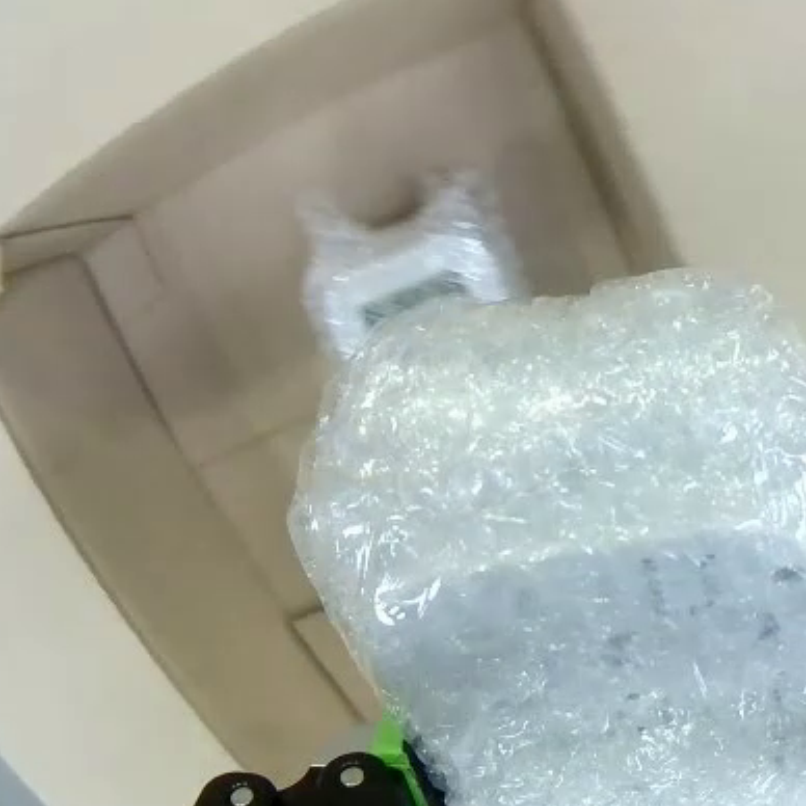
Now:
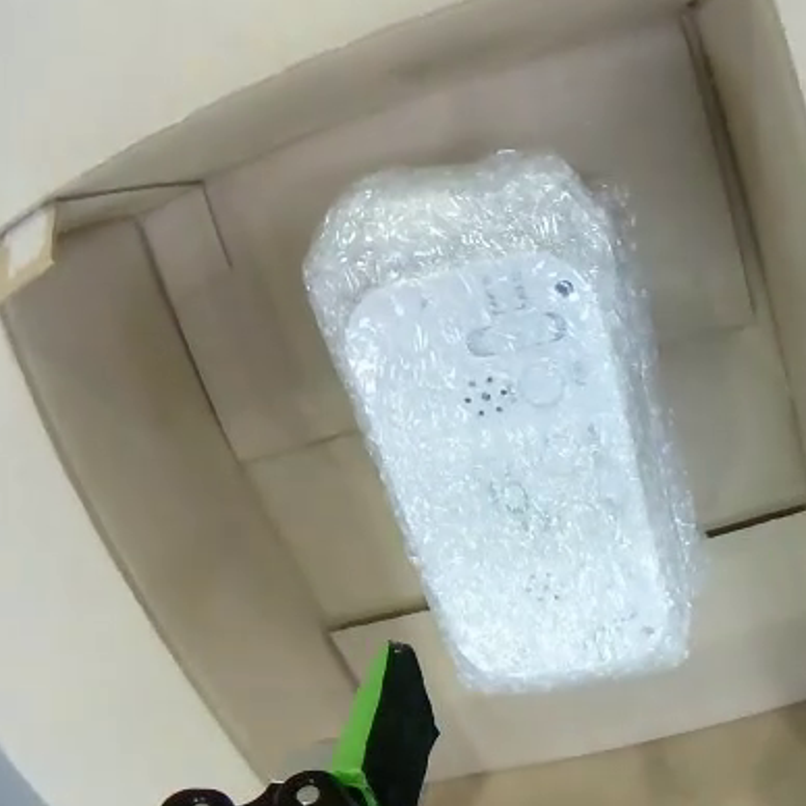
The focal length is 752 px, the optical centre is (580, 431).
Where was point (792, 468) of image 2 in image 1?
hidden
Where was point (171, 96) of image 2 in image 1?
[83, 138]
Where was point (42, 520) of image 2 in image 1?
[13, 520]
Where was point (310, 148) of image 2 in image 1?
[221, 175]
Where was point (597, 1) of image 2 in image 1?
[428, 8]
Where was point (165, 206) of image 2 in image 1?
[102, 241]
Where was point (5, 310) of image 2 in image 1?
out of view
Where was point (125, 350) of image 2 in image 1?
[77, 369]
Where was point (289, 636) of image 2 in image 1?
[250, 622]
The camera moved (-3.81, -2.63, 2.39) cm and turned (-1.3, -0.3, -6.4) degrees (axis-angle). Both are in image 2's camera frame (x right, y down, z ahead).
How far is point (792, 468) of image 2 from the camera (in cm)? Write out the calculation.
In image 1: hidden, so can't triangulate
Depth ≈ 32.2 cm
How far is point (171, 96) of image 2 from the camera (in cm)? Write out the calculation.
In image 1: (83, 138)
Lens distortion: too large to triangulate
Depth ≈ 16.6 cm
